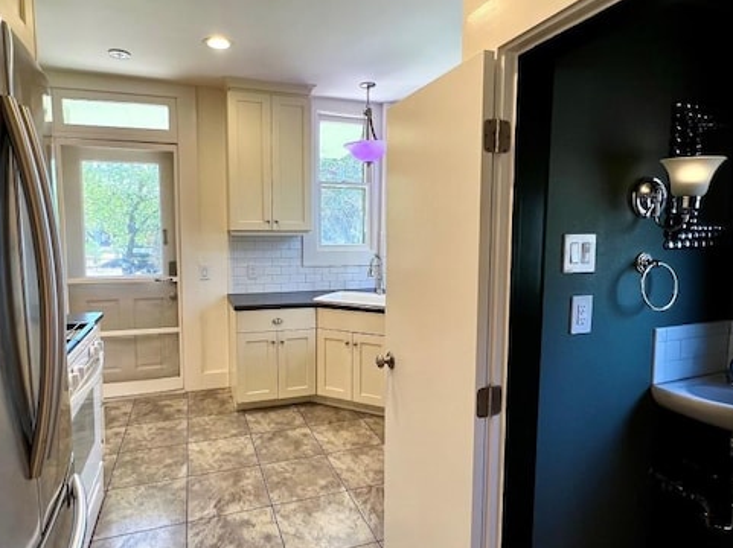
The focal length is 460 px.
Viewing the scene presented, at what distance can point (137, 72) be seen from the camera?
11.0 feet

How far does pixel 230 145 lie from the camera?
357 cm

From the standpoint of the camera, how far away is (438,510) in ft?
5.15

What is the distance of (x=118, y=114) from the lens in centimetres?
351

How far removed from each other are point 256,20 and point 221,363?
2.73 metres

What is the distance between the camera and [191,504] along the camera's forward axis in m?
2.35

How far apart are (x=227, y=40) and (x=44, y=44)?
1.18 m

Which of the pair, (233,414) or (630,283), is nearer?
(630,283)

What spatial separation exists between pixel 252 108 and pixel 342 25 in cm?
126

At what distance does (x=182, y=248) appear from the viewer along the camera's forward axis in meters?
3.77

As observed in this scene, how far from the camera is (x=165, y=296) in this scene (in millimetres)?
3945

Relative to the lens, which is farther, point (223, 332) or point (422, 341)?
point (223, 332)

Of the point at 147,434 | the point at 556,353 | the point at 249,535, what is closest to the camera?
the point at 556,353

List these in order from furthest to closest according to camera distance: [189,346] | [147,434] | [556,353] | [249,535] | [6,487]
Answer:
[189,346], [147,434], [249,535], [556,353], [6,487]

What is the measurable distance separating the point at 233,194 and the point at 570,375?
284 cm

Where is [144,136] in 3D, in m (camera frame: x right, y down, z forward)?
(-1.77, -1.10, 3.56)

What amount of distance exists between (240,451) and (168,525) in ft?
2.54

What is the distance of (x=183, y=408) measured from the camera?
11.8 ft

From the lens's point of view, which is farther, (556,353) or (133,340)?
(133,340)

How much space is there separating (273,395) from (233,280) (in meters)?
1.05

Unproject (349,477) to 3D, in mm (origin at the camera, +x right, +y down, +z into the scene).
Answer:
(-102, 1170, 2675)

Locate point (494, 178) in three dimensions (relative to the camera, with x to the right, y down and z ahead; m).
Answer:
(0.35, -0.26, 1.29)

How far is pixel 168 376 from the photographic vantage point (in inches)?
157
